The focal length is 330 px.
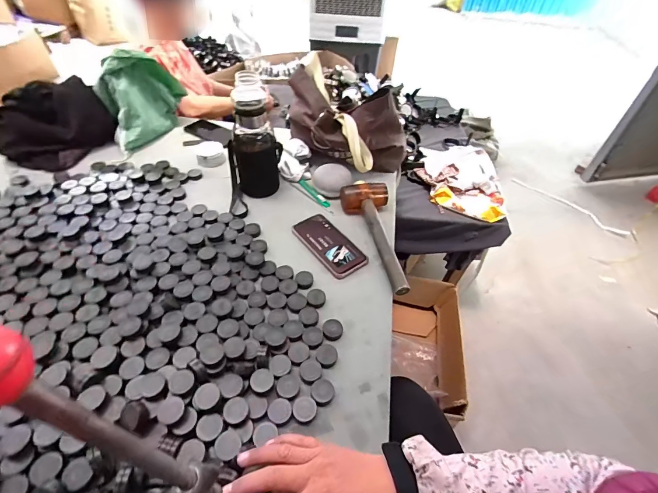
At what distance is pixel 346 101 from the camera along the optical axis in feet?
2.419

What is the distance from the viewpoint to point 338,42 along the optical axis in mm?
2311

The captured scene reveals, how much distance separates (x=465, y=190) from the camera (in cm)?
102.5

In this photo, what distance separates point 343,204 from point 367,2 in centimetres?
206.4

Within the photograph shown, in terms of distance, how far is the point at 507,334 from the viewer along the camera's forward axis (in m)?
1.320

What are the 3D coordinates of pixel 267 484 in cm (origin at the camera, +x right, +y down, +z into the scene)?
(-6.1, 23.6, 33.1)

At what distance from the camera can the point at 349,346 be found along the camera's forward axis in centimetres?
52.7

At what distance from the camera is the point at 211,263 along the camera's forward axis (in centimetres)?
61.5

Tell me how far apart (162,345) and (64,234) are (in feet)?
1.104

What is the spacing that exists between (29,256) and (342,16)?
7.464ft

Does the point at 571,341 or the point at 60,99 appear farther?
the point at 571,341

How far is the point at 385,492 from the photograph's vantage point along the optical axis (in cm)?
33.1

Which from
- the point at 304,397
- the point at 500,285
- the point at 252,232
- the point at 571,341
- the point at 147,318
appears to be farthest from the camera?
the point at 500,285

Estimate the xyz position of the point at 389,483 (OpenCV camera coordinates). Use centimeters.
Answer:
(6.1, 24.0, 33.7)

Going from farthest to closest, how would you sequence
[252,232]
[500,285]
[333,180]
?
[500,285] > [333,180] > [252,232]

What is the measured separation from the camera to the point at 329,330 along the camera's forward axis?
536 mm

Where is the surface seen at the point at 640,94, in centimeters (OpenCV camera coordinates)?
(133.8, -65.6, 143.5)

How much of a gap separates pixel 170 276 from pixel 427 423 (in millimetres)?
483

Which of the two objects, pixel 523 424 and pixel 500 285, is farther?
pixel 500 285

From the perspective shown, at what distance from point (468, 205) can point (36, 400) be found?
1062 mm

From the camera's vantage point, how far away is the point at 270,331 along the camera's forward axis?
52.6 cm

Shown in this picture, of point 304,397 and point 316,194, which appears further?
point 316,194

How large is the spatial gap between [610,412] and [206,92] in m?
1.893
